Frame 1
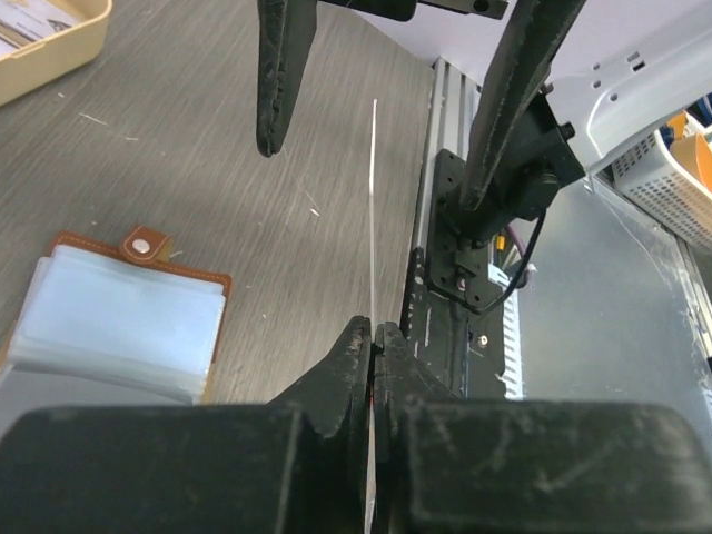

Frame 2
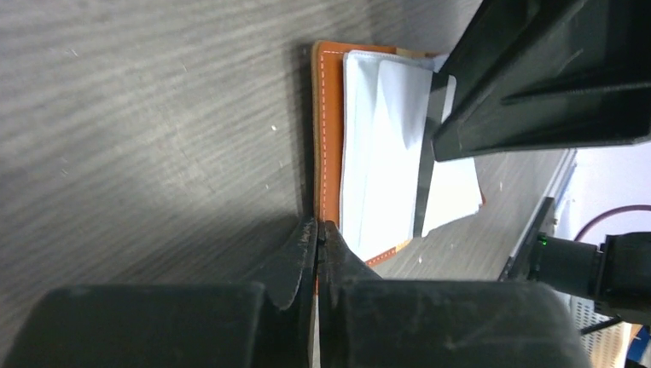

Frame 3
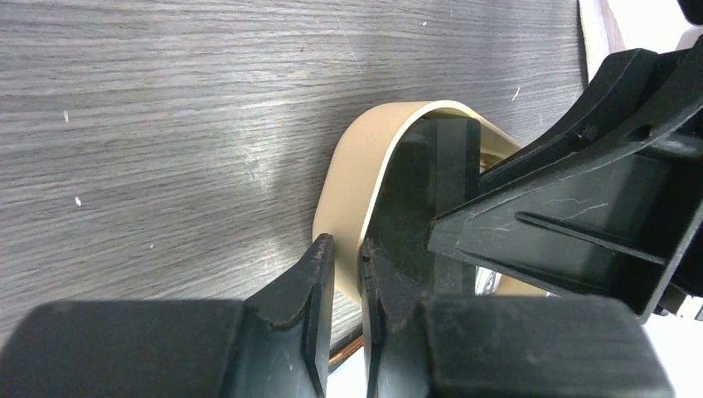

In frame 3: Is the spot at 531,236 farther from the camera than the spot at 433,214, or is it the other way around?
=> the spot at 433,214
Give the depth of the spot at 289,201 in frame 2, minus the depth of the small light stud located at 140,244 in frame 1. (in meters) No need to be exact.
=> -0.14 m
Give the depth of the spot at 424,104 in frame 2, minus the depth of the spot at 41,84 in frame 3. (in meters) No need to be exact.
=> 0.07 m
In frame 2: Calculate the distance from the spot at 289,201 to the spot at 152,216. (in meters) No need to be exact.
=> 0.05 m
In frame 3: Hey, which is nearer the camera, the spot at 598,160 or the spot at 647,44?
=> the spot at 598,160
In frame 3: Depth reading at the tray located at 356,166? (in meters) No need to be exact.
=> 0.14 m
